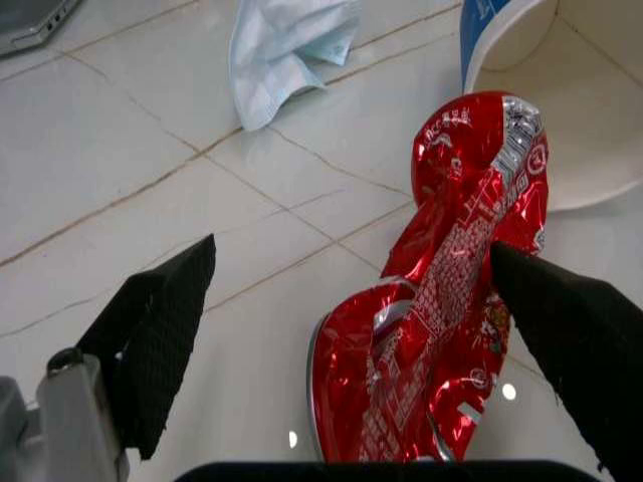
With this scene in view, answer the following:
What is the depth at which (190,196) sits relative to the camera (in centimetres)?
22.2

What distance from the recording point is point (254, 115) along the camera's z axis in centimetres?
23.7

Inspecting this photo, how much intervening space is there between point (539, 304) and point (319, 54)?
0.230 meters

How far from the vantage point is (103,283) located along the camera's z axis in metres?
0.194

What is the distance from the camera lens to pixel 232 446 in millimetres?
136

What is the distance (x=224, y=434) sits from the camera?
0.139 m

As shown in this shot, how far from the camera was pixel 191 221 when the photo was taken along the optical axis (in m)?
0.209

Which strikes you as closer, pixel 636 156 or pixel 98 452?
pixel 98 452

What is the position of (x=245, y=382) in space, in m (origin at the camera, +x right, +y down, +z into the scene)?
(-0.033, 0.048, 0.149)

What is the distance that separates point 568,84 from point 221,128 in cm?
22.1

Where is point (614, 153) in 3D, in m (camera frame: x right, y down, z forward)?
(0.133, -0.030, 0.144)

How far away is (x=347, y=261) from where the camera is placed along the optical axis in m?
0.173

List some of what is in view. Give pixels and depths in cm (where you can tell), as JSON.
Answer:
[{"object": "paper cup", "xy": [522, 90]}, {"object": "pale crumpled paper", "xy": [286, 45], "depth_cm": 25.2}, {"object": "crushed red can", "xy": [442, 300]}]

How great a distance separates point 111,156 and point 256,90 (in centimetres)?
13.3

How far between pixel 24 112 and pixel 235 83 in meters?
0.272

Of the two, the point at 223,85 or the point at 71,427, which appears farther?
the point at 223,85

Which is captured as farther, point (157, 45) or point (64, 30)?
point (64, 30)

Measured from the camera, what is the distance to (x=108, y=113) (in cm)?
30.3
